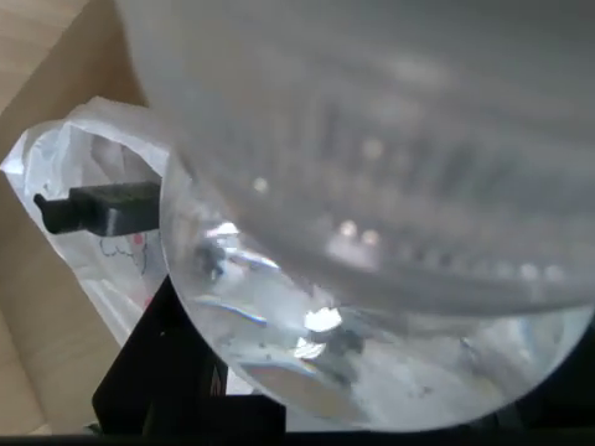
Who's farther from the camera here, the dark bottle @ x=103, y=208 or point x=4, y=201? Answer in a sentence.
Between point x=4, y=201 and the dark bottle @ x=103, y=208, the one that lies farther from the camera is point x=4, y=201.

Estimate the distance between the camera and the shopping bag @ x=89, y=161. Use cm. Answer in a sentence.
The shopping bag @ x=89, y=161 is at a depth of 46.7 centimeters.

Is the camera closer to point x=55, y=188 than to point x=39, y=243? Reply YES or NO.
YES

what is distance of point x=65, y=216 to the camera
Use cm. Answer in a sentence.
The range from the camera to point x=65, y=216 is 36.9 centimeters.

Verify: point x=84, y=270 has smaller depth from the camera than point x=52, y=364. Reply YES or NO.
YES

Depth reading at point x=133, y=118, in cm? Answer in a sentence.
Point x=133, y=118 lies at roughly 38.2 centimeters from the camera.

